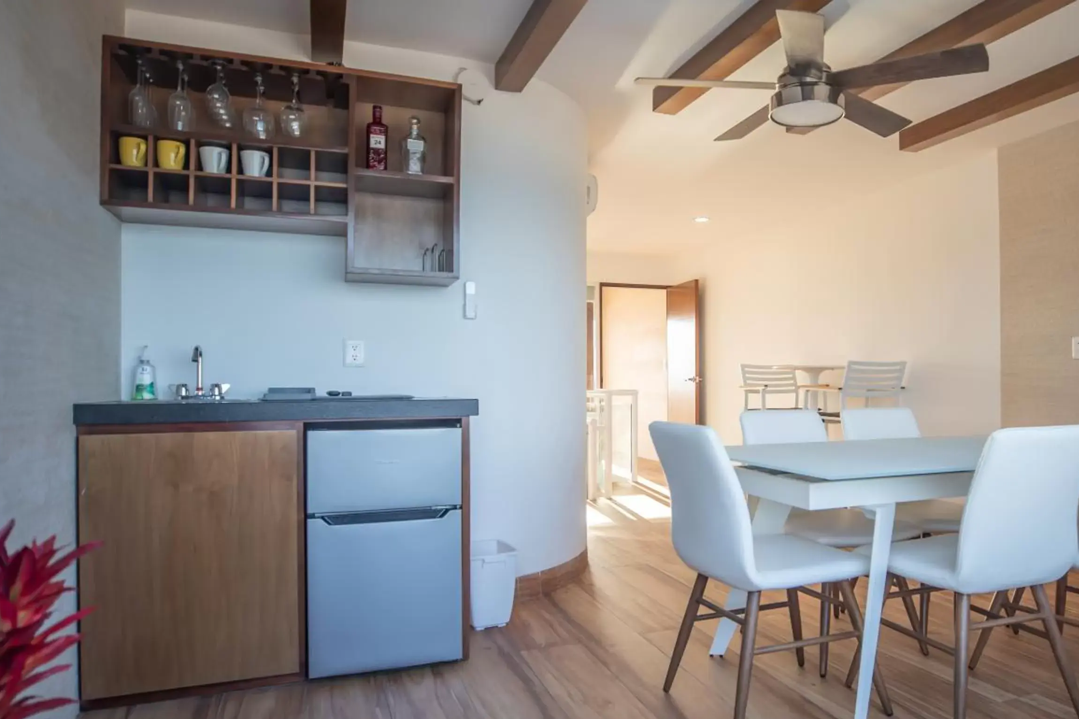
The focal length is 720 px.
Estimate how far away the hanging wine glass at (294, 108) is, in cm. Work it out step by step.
Edges: (294, 72), (294, 138)
Actual span ~ 22.8 cm
Apparent span = 138 - 72 = 66 px
Depth = focal length * actual span / apparent span = 720 * 22.8 / 66 = 248.7 cm
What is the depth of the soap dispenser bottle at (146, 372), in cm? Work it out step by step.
Edges: (145, 345), (145, 400)
Actual span ~ 18.5 cm
Apparent span = 400 - 345 = 55 px
Depth = focal length * actual span / apparent span = 720 * 18.5 / 55 = 242.2 cm
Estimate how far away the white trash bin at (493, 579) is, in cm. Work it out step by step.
Edges: (493, 539), (493, 627)
Actual span ~ 32.9 cm
Apparent span = 627 - 539 = 88 px
Depth = focal length * actual span / apparent span = 720 * 32.9 / 88 = 269.2 cm
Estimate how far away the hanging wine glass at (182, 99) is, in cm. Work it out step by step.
Edges: (179, 59), (179, 131)
Actual span ~ 23.8 cm
Apparent span = 131 - 59 = 72 px
Depth = focal length * actual span / apparent span = 720 * 23.8 / 72 = 238.0 cm
